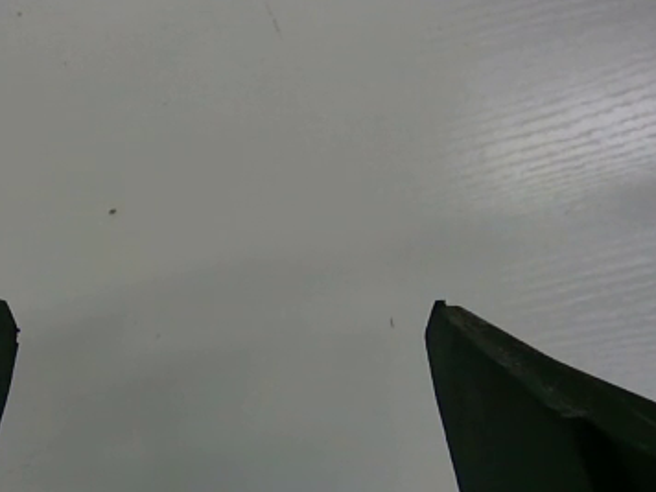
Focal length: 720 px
Q: How far into the scene is the surface at (422, 50), counting from the camera? Reply in plain English.
A: Looking through the camera, the surface at (422, 50) is about 29.5cm away.
Q: How far into the scene is the surface at (19, 433), counting from the camera? Reply in plain English.
A: Looking through the camera, the surface at (19, 433) is about 31.6cm away.
Q: How far into the scene is the surface at (115, 242), counting from the camera? Reply in plain English.
A: Looking through the camera, the surface at (115, 242) is about 31.0cm away.
Q: How far into the scene is the surface at (424, 246), counting from the camera? Reply in plain English.
A: Looking through the camera, the surface at (424, 246) is about 29.7cm away.
Q: How far into the scene is the surface at (316, 421), counting from the camera? Reply in plain English.
A: Looking through the camera, the surface at (316, 421) is about 30.3cm away.
Q: How far into the scene is the surface at (655, 170), counting from the camera? Reply in plain English.
A: Looking through the camera, the surface at (655, 170) is about 28.9cm away.
Q: is the surface at (354, 463) closer than 74cm to the camera
Reply YES or NO.
A: YES.
